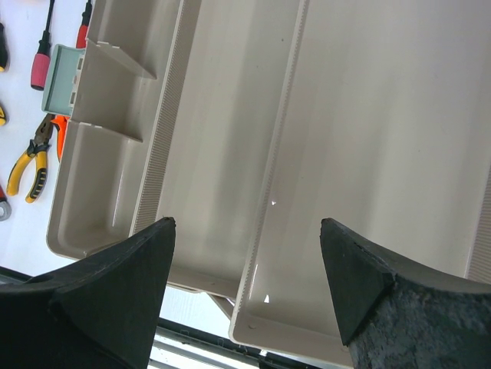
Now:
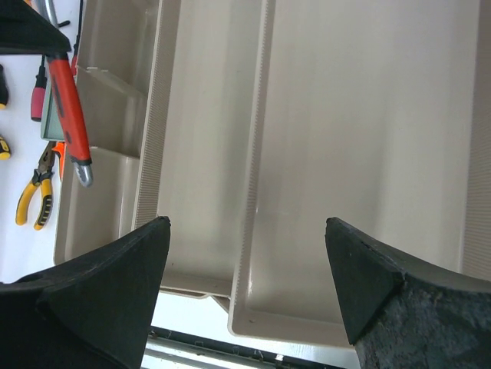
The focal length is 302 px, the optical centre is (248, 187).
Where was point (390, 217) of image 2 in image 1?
[398, 238]
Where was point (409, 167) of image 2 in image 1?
[423, 190]
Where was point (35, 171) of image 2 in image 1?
[31, 141]
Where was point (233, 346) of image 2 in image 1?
[219, 338]
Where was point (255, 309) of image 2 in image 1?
[255, 314]
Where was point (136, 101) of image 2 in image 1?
[144, 81]
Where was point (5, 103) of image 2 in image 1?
[4, 66]
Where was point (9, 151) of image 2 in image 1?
[4, 118]
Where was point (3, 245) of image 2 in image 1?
out of view
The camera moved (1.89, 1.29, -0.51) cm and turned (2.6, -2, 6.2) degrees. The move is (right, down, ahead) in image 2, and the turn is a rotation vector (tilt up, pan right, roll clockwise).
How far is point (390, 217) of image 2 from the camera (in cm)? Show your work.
Match in image 1: (398, 238)
Lens distortion: small
With the camera's turn undone = (398, 238) rotated by (-2.6, 2, -6.2) degrees = (418, 236)
Disparity in x = 418 - 390 = 28 px
Pixels from centre = 418 - 248 = 170 px
Depth = (focal length × move right - pixels from centre × move ahead) / disparity = (302 × 1.89 - 170 × (-0.51)) / 28 = (570.78 - (-86.7)) / 28 = 657.48 / 28 = 23.5 cm
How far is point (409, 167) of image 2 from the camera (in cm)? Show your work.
Match in image 1: (423, 190)
Lens distortion: small
With the camera's turn undone = (423, 190) rotated by (-2.6, 2, -6.2) degrees = (437, 184)
Disparity in x = 437 - 409 = 28 px
Pixels from centre = 437 - 248 = 189 px
Depth = (focal length × move right - pixels from centre × move ahead) / disparity = (302 × 1.89 - 189 × (-0.51)) / 28 = (570.78 - (-96.39)) / 28 = 667.17 / 28 = 23.8 cm
